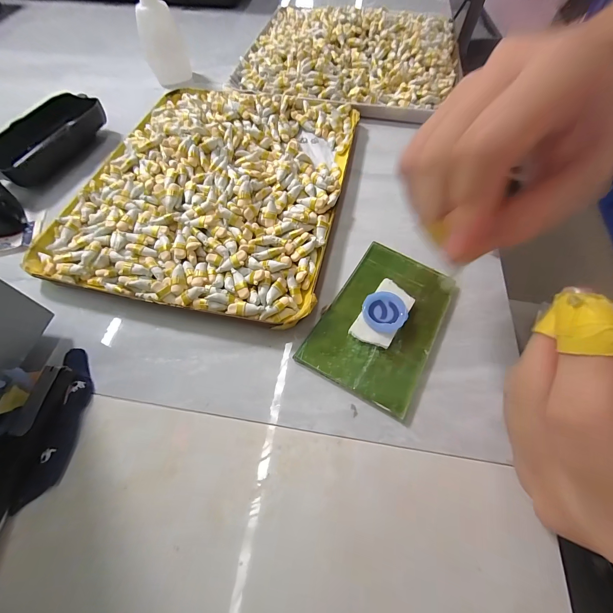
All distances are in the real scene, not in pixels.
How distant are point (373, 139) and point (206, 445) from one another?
0.964ft

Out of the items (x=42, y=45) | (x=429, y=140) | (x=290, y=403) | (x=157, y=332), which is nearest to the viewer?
(x=429, y=140)

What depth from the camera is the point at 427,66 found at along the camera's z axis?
0.317 m

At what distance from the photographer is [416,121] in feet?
0.965

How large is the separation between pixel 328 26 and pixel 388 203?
0.816ft

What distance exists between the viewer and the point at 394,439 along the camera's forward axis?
15.8cm

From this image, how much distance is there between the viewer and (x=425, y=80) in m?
0.303

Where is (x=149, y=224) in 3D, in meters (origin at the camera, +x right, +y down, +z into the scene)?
(-0.110, -0.058, 0.209)

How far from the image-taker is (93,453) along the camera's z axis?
156 mm

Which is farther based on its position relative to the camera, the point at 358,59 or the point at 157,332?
the point at 358,59

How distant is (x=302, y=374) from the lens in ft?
0.576

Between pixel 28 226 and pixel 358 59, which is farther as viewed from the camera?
pixel 358 59

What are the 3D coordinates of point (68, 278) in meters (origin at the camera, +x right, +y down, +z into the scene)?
(-0.159, -0.019, 0.198)

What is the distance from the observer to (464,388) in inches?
6.69

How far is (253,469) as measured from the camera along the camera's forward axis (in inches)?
6.03

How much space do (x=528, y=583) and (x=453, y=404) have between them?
0.076 m

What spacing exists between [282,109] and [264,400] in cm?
26.4

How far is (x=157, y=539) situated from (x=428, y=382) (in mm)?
158

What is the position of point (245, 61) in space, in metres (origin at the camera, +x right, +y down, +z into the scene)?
(-0.067, -0.269, 0.326)

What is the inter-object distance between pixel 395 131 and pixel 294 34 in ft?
0.592

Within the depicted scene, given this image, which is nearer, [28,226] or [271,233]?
[271,233]

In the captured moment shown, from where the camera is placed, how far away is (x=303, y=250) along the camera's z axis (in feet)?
0.664

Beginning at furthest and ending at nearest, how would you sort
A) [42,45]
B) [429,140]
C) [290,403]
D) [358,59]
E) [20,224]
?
[42,45] > [358,59] > [20,224] > [290,403] > [429,140]
